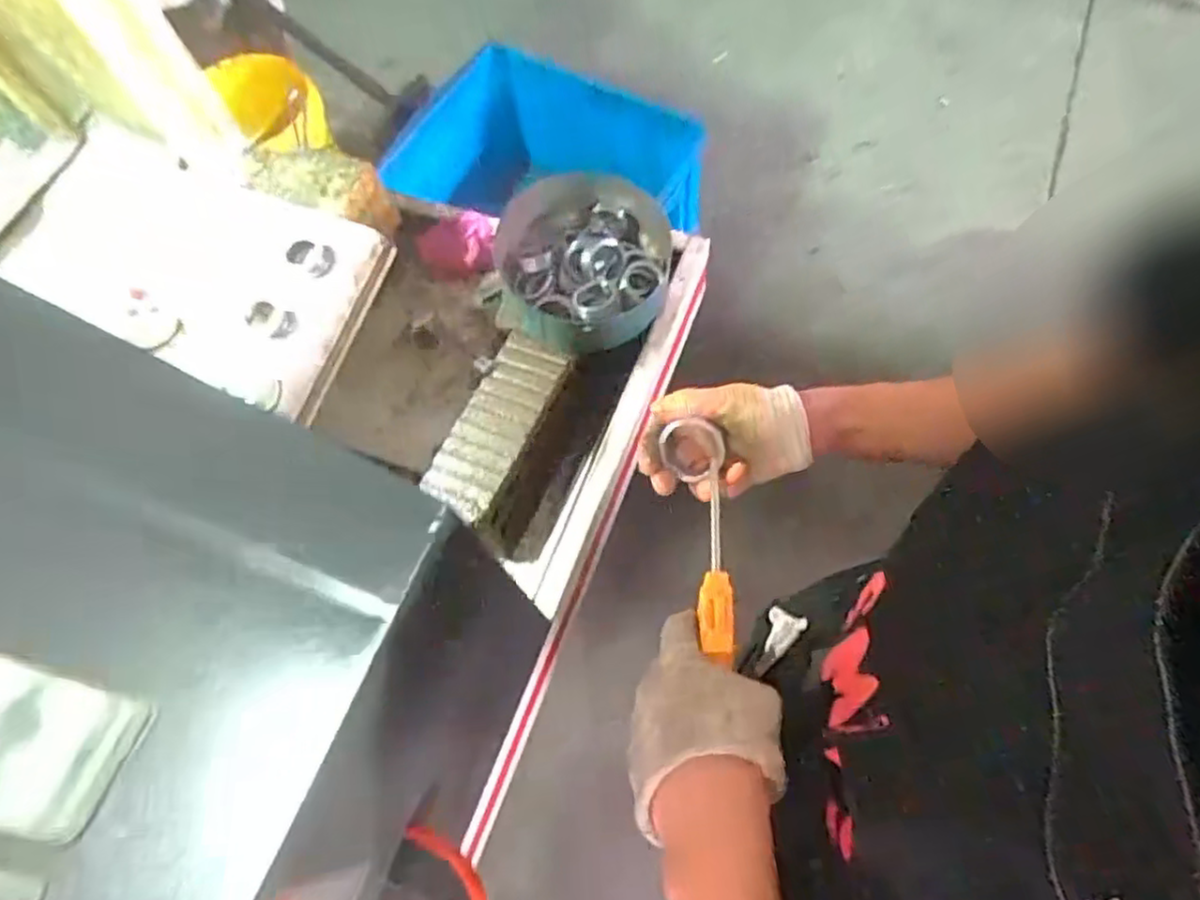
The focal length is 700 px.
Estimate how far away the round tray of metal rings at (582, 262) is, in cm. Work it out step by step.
Endpoints: (582, 171), (582, 354)
True size ≈ 21.7 cm
Size in the image = 354 - 171 = 183 px
Distance from the camera = focal length × true size / size in the image = 700 × 21.7 / 183 = 83.0 cm
